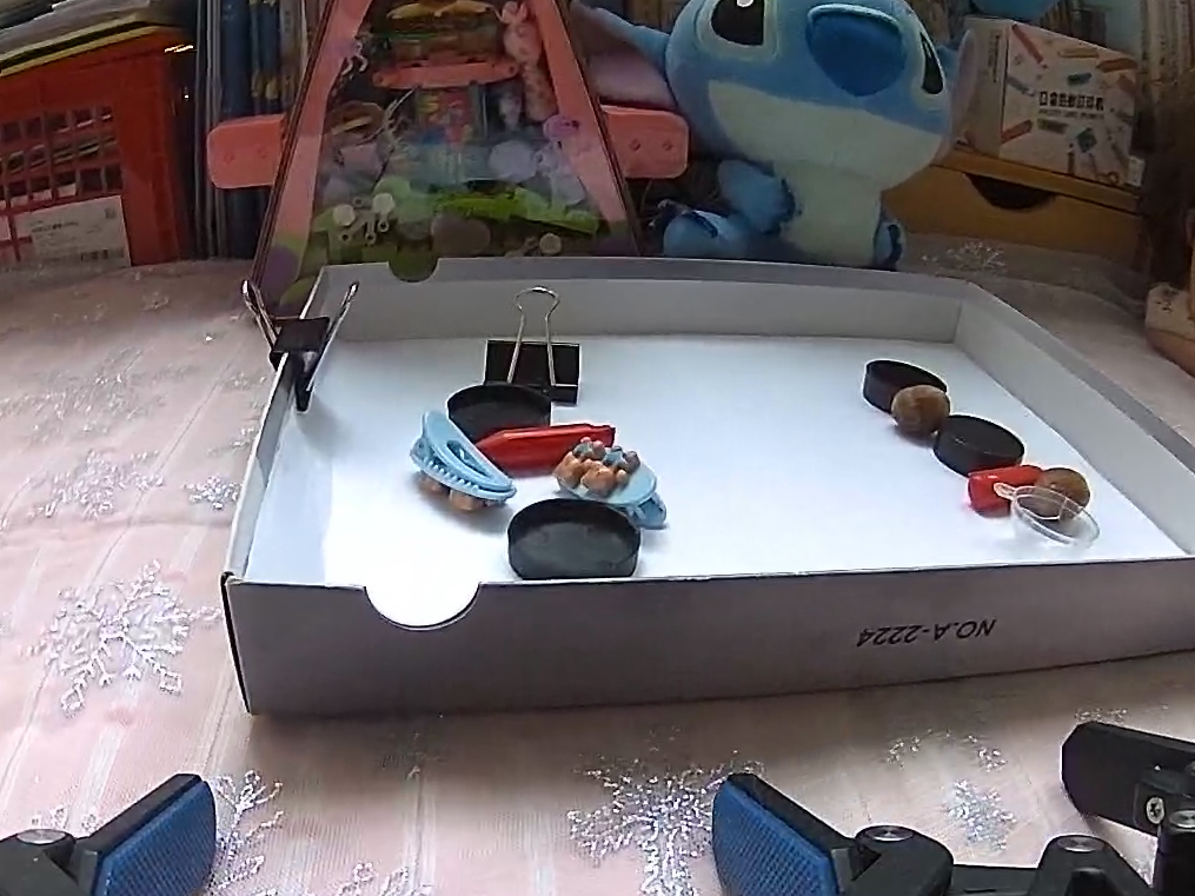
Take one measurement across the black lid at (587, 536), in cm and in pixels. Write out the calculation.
Actual span ≈ 3.5 cm
Edge pixels: (507, 540), (639, 535)
Span in pixels = √((639 − 507)² + (540 − 535)²) = 132 px
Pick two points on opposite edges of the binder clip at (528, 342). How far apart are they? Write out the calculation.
Actual span ≈ 3.0 cm
Edge pixels: (496, 339), (579, 348)
Span in pixels = √((579 − 496)² + (348 − 339)²) = 83 px
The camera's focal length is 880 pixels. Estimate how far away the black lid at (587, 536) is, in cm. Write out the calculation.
Distance from the camera = focal length × actual span / span in pixels = 880 × 3.5 / 132 = 23.3 cm
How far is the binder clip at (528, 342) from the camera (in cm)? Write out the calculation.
Distance from the camera = focal length × actual span / span in pixels = 880 × 3.0 / 83 = 31.8 cm
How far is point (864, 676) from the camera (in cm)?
18.2
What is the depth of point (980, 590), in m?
0.171
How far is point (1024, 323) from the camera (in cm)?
32.1
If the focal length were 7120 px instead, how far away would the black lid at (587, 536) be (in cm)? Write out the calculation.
Distance from the camera = focal length × actual span / span in pixels = 7120 × 3.5 / 132 = 188.8 cm
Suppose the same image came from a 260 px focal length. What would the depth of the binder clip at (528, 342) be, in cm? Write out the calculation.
Distance from the camera = focal length × actual span / span in pixels = 260 × 3.0 / 83 = 9.4 cm
